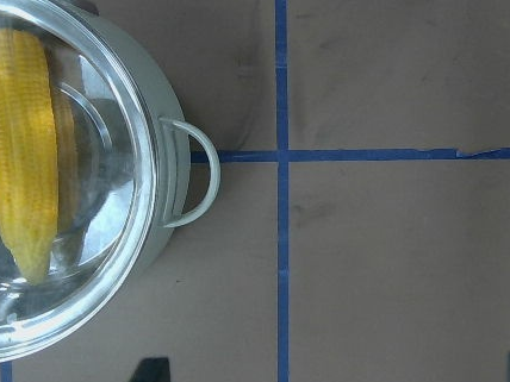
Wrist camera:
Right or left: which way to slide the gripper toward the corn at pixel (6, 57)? left
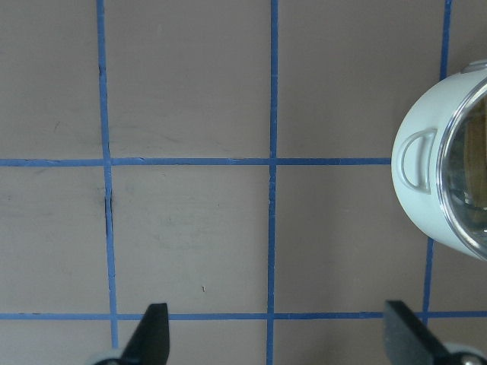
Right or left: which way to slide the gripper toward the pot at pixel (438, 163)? right
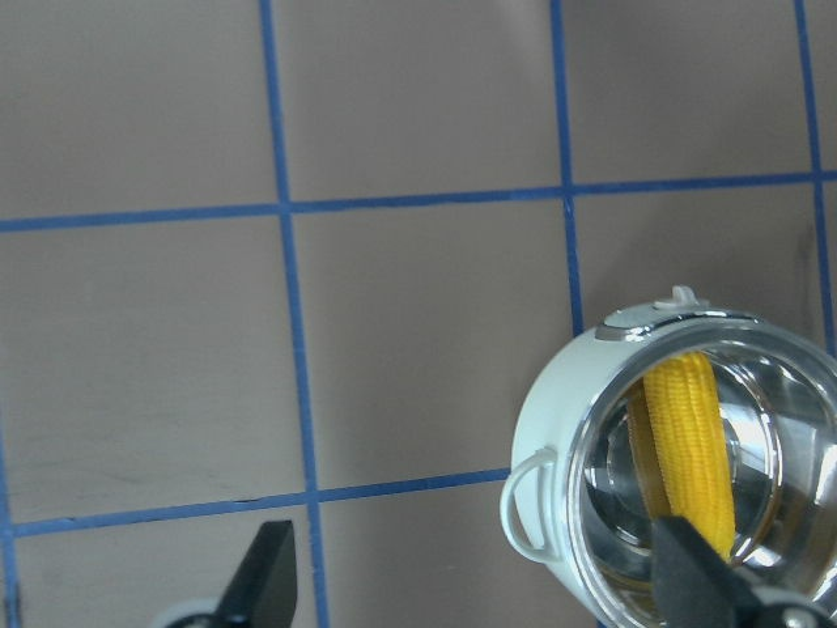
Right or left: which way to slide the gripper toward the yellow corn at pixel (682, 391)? right
